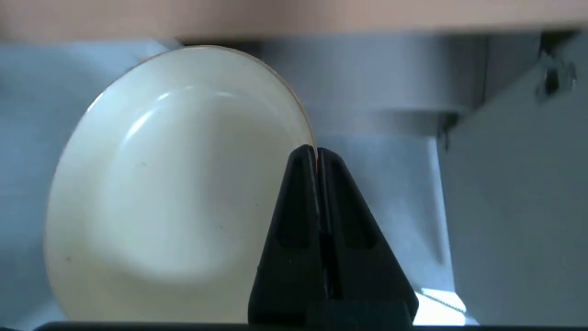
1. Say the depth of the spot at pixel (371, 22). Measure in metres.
Roughly 0.200 metres from the viewpoint.
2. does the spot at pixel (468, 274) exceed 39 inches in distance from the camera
no
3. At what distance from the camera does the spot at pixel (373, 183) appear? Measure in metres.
The depth is 0.938 metres.
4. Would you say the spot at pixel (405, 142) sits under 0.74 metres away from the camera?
no
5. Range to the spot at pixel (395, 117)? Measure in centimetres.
It's 81.4 centimetres away.
